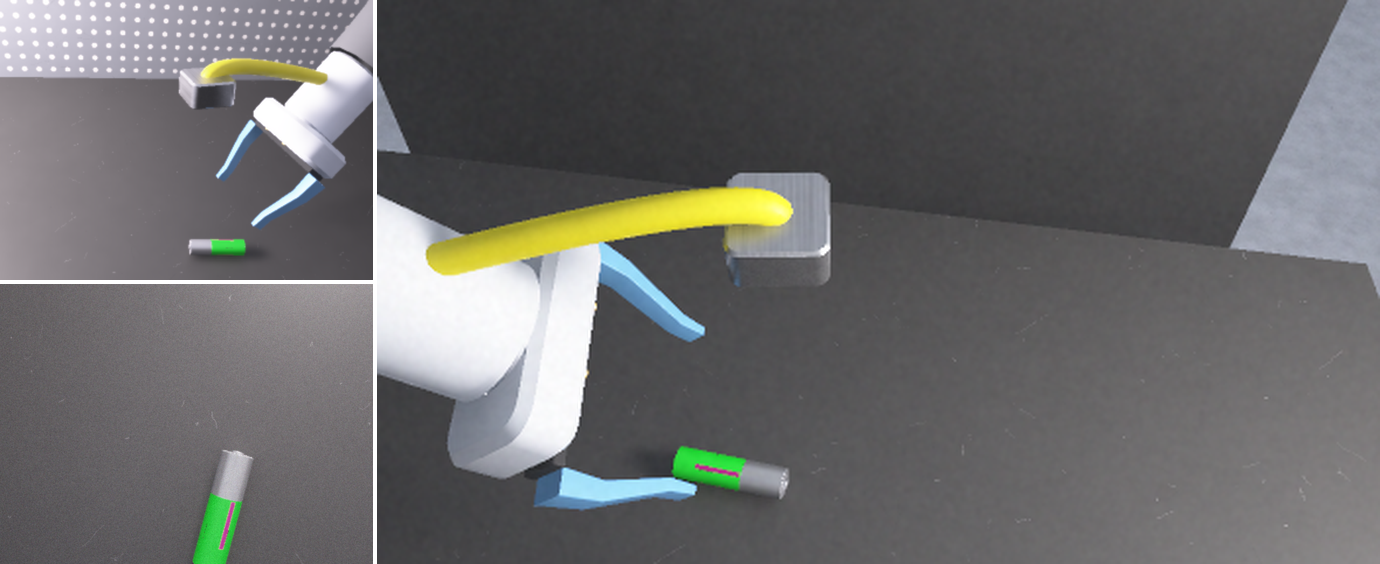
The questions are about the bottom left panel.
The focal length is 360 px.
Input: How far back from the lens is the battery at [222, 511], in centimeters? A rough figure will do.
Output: 19 cm
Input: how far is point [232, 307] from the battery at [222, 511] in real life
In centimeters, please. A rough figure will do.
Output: 12 cm
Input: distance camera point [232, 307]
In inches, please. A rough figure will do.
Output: 8 in
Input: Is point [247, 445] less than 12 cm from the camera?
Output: No
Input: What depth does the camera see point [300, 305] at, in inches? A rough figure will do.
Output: 8 in
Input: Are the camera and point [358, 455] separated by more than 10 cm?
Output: Yes
